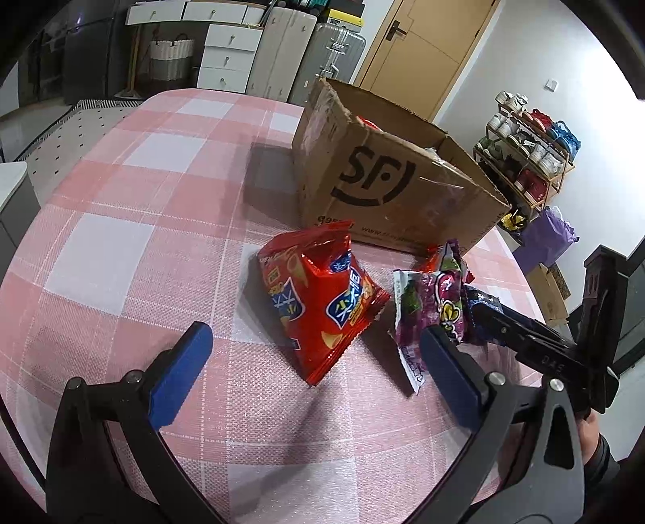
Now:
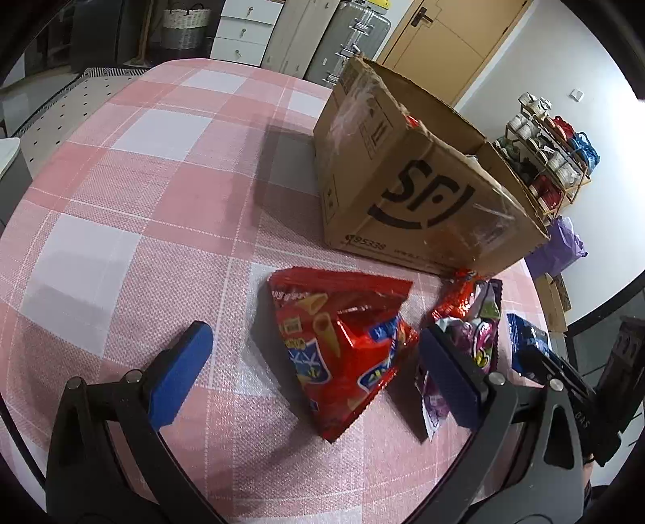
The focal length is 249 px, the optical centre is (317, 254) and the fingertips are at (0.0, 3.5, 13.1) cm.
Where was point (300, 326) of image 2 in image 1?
[279, 272]
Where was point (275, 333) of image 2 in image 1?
[262, 291]
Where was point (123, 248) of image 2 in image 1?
[140, 235]
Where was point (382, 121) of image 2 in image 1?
[334, 123]
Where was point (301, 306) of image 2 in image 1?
[279, 258]
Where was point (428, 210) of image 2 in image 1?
[380, 187]
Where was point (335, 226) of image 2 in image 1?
[308, 210]
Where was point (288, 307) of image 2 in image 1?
[271, 264]
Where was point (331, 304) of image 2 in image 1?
[299, 248]
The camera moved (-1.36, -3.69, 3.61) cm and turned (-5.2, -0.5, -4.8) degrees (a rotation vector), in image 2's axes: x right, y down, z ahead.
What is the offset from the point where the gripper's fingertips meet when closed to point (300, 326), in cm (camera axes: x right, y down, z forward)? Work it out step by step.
Same point in image 1: (279, 272)
Lens distortion: small
With the camera's turn undone = (279, 272) rotated by (5.2, 0.5, 4.8) degrees = (281, 246)
Parallax in y = 246 - 326 = -80 px
Pixels from centre = 246 - 254 = -8 px
Depth = (focal length · move down - pixels from centre · move ahead) / parallax = (249 · (-3.69) - (-8) · 3.61) / (-80) = (-918.81 - (-28.88)) / (-80) = -889.93 / (-80) = 11.1 cm
Right of the camera = (x - centre x) · depth / focal length = (300 - 317) · 11.1 / 249 = -0.8 cm
Down from the camera = (y - centre y) · depth / focal length = (326 - 254) · 11.1 / 249 = 3.2 cm
Offset = (right, down, depth) - fingertips = (-0.8, 3.2, 11.1) - (0.0, 3.5, 13.1) = (-0.8, -0.3, -2.0) cm
Is that point where the fingertips would close? yes
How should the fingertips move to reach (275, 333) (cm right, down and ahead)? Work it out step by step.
Same point in image 1: (262, 291)
Lens distortion: small
With the camera's turn undone = (262, 291) rotated by (5.2, 0.5, 4.8) degrees = (263, 264)
Parallax in y = 264 - 333 = -69 px
Pixels from centre = 264 - 254 = 10 px
Depth = (focal length · move down - pixels from centre · move ahead) / parallax = (249 · (-3.69) - 10 · 3.61) / (-69) = (-918.81 - 36.1) / (-69) = -954.91 / (-69) = 13.8 cm
Right of the camera ≈ -2.5 cm
Down from the camera ≈ 4.6 cm
Offset = (right, down, depth) - fingertips = (-2.5, 4.6, 13.8) - (0.0, 3.5, 13.1) = (-2.5, 1.1, 0.7) cm
Is that point where the fingertips would close? maybe
